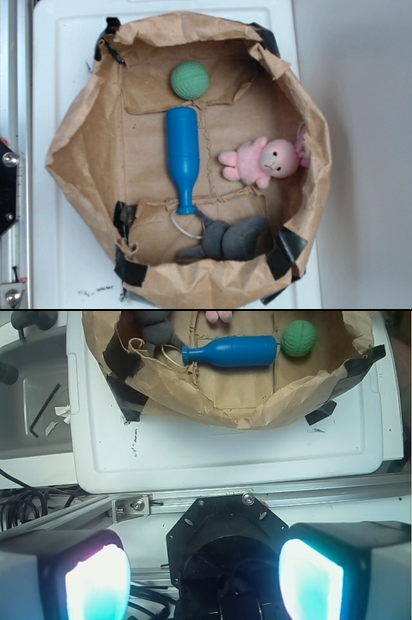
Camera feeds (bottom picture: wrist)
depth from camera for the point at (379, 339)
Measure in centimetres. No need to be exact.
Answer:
25 cm
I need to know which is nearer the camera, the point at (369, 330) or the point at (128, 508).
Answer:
the point at (369, 330)
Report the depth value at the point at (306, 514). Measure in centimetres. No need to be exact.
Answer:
26 cm
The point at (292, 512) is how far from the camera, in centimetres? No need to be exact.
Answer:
26 cm
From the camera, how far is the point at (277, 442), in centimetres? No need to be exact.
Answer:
26 cm
